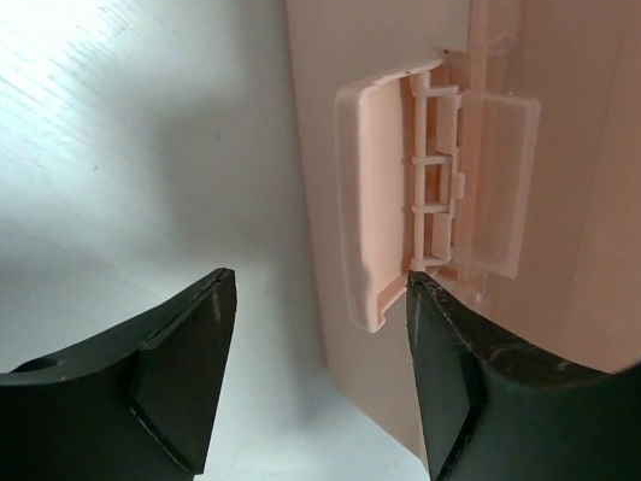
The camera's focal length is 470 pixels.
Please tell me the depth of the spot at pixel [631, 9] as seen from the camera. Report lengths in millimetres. approximately 138 millimetres
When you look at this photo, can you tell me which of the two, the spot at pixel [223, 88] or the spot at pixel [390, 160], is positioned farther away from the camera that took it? the spot at pixel [223, 88]
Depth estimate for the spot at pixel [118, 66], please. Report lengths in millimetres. approximately 180 millimetres
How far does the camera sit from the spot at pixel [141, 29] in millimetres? approximately 181 millimetres
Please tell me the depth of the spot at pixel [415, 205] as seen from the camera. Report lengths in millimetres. approximately 182 millimetres
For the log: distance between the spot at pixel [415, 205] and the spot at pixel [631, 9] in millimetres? approximately 93 millimetres
